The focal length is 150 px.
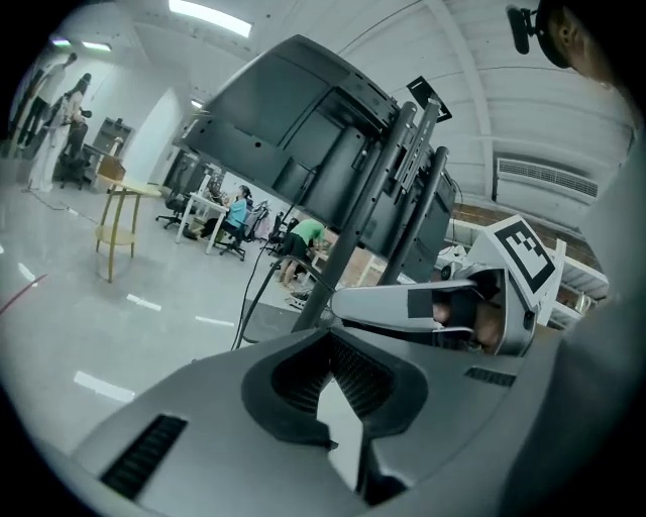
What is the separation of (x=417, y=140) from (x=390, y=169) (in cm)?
25.4

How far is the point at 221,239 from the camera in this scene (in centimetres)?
265.9

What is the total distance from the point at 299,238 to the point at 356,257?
54.01 inches

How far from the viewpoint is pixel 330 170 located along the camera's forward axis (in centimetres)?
39.6

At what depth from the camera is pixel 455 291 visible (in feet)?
0.259

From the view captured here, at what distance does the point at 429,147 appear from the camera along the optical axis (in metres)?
0.453

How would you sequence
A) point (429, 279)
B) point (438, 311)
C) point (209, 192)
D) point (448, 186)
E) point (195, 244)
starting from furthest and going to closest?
1. point (195, 244)
2. point (209, 192)
3. point (429, 279)
4. point (448, 186)
5. point (438, 311)

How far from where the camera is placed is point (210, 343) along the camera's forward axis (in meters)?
0.815

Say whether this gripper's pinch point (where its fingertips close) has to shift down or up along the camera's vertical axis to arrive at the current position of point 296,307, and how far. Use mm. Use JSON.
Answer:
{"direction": "down", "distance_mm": 668}

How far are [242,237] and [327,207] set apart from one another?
258.6 cm

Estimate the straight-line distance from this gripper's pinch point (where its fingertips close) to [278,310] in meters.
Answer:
0.556

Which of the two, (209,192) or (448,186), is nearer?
(448,186)

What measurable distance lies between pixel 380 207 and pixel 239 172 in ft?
1.379

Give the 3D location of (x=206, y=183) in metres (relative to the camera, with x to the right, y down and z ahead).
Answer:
(-1.707, -1.042, 1.777)

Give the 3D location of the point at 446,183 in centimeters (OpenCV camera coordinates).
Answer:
(53.7, -31.3, 52.4)

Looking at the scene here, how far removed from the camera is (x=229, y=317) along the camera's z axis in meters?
1.175

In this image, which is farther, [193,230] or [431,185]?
[193,230]

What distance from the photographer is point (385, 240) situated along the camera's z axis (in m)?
0.504

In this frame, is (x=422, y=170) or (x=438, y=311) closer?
(x=438, y=311)

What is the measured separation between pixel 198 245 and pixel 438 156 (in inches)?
119.56

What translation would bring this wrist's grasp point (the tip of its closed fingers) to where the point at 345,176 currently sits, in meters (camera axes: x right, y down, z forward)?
(0.055, -0.281, 0.300)

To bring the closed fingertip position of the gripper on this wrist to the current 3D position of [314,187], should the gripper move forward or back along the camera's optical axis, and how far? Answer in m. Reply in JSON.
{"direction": "forward", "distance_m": 0.281}

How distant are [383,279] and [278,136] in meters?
0.527

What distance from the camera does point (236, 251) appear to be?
9.469 ft

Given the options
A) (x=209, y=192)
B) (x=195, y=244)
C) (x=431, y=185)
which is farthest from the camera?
(x=195, y=244)

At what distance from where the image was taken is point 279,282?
2.594 m

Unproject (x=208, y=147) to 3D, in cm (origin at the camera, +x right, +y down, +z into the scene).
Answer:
(-27.9, -25.9, 27.0)
